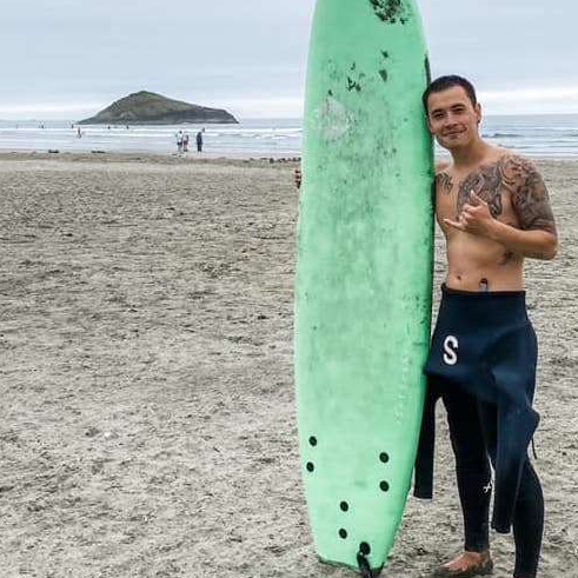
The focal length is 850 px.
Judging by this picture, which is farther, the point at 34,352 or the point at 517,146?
the point at 517,146

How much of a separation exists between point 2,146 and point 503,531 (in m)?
48.1

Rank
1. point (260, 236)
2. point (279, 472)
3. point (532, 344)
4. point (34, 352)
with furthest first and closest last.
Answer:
1. point (260, 236)
2. point (34, 352)
3. point (279, 472)
4. point (532, 344)

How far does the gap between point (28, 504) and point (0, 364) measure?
6.42ft

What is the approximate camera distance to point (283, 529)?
345 centimetres

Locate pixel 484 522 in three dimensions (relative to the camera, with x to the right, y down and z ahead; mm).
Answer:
(697, 832, 3011)

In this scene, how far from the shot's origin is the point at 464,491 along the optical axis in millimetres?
2937

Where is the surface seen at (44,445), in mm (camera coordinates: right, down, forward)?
(-1206, 771, 4213)

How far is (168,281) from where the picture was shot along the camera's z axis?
305 inches

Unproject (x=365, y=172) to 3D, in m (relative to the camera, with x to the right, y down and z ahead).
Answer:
(0.28, -0.43, 3.07)

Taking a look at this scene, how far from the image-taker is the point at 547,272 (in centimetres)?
812

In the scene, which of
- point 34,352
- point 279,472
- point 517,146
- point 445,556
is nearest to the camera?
point 445,556

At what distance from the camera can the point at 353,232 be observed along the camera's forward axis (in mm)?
3105

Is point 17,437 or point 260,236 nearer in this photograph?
point 17,437

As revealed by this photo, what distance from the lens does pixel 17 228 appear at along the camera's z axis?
1080 cm

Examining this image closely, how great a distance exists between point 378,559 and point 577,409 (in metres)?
1.97

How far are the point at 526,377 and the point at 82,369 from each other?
11.3ft

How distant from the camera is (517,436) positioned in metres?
2.50

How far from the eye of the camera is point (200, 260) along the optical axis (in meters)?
8.78

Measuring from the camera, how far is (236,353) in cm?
560

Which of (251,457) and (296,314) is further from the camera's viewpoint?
(251,457)

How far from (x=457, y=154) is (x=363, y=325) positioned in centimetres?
75

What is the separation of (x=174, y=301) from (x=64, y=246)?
9.93ft
